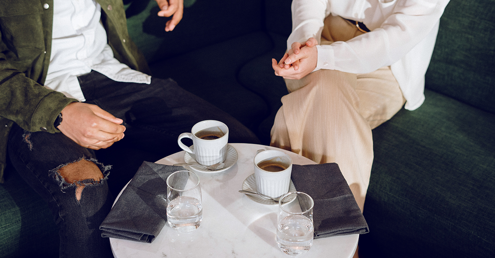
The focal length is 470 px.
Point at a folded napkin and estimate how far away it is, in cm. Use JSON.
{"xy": [141, 205], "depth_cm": 93.6}
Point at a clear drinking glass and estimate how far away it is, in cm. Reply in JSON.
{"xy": [295, 223], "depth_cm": 86.6}
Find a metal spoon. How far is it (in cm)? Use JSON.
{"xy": [208, 167], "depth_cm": 104.8}
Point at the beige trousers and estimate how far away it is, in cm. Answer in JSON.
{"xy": [337, 113], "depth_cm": 120.1}
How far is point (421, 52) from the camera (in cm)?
139.1
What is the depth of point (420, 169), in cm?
130.4
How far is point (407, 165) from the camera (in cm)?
132.3
